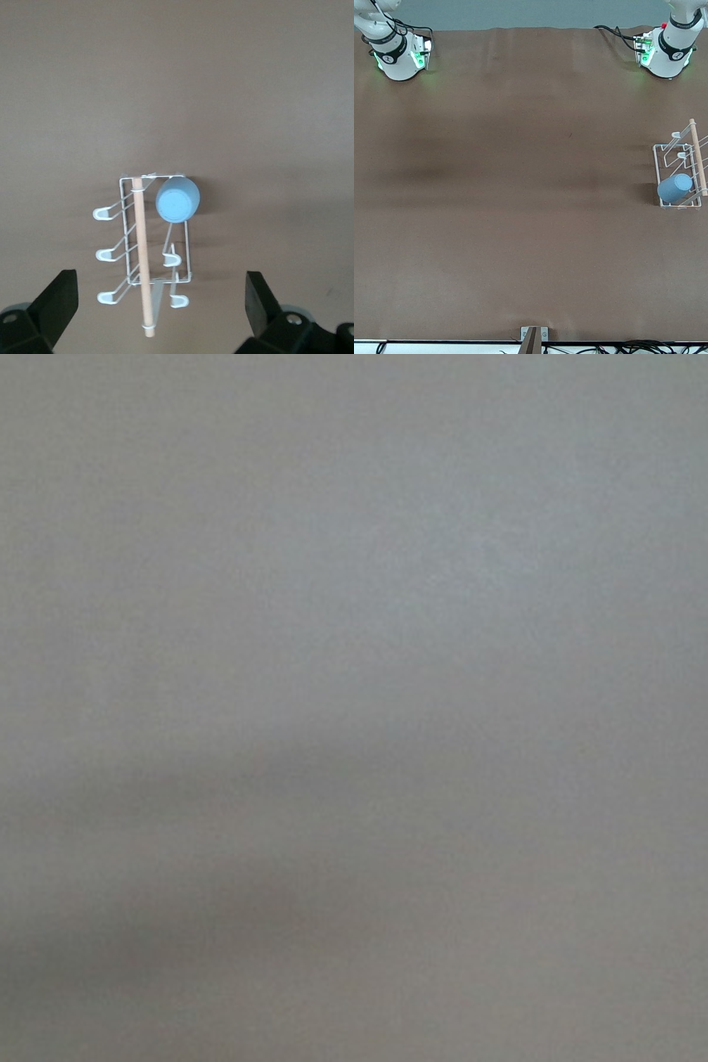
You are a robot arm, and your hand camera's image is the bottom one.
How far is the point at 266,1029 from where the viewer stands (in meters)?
0.613

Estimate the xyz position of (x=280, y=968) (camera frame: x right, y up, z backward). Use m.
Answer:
(-0.050, -0.177, -0.610)

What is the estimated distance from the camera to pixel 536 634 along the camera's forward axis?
0.589 meters

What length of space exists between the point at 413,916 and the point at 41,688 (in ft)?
0.937

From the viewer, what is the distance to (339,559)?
587 millimetres

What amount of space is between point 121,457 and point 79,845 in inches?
9.87

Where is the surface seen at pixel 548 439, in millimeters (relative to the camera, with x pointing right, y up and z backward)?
(120, 164, -580)

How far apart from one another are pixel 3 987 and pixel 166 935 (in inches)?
4.70

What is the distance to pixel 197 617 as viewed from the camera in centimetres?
59.1

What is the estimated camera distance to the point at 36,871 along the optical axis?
0.605m

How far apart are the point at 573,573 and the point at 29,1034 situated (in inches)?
18.79

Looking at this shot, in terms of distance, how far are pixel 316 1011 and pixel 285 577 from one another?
0.290 metres

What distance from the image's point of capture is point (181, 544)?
0.587m

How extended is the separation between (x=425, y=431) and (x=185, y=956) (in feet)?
1.229

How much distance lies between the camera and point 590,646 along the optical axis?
0.590 metres

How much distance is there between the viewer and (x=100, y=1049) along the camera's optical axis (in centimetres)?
61.4

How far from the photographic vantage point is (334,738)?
0.596m

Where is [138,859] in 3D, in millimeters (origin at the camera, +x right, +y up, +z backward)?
(-143, -101, -604)
